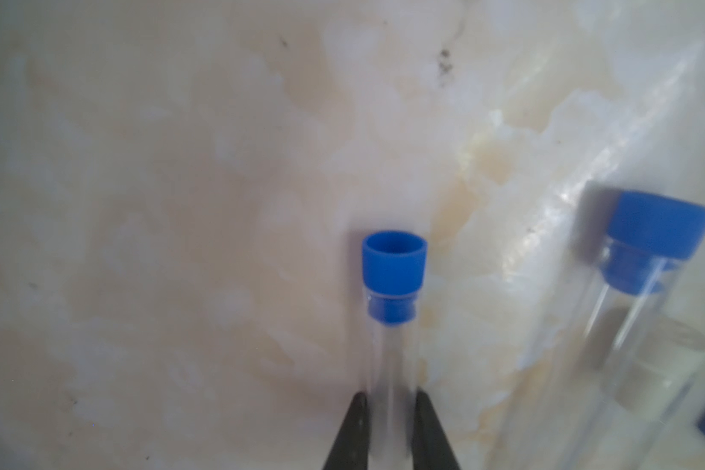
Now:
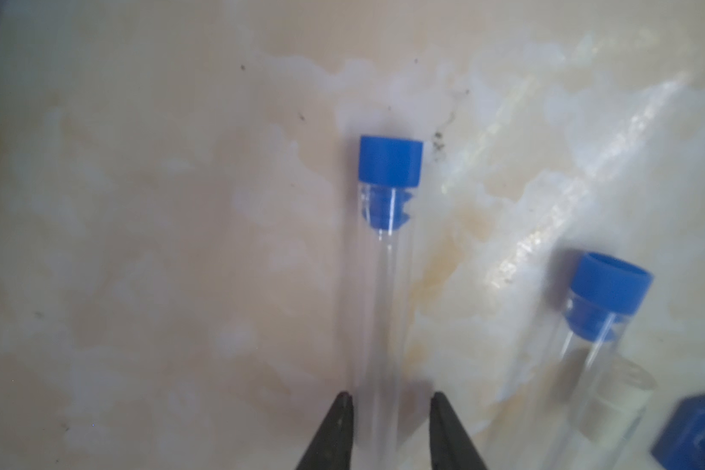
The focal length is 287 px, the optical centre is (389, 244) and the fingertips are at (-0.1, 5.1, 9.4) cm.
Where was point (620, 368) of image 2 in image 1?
[667, 327]
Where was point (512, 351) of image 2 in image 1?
[535, 312]
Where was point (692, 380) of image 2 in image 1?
out of view
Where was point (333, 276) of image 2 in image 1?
[333, 233]
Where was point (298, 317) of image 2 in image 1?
[296, 280]
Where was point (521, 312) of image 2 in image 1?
[546, 267]
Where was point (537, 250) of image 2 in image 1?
[566, 192]
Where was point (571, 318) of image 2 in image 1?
[608, 269]
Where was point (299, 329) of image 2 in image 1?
[298, 294]
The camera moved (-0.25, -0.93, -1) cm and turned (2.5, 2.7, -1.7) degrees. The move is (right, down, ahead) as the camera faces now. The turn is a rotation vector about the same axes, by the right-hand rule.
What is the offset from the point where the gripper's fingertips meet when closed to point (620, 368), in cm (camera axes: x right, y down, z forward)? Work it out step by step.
Same point in image 1: (667, 327)
Lens distortion: small, but non-square pixels can throw off triangulation
Estimated depth ≈ 8.3 cm
Right of the camera ≈ 6.7 cm
Down from the camera ≈ 3.4 cm
From the fingertips = (right, down, depth) - fingertips = (6.7, 3.4, 8.3) - (-0.1, 5.1, 9.4) = (6.8, -1.7, -1.1) cm
Would closing now pinch that exact spot? no
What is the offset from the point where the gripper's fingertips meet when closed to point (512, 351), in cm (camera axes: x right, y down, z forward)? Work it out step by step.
Same point in image 1: (535, 312)
Lens distortion: small, but non-square pixels can throw off triangulation
Estimated depth ≈ 9.2 cm
Right of the camera ≈ 4.0 cm
Down from the camera ≈ 3.2 cm
From the fingertips = (right, down, depth) - fingertips = (4.0, 3.2, 9.2) - (-0.1, 5.1, 9.4) = (4.1, -1.9, -0.2) cm
Would closing now pinch that exact spot? maybe
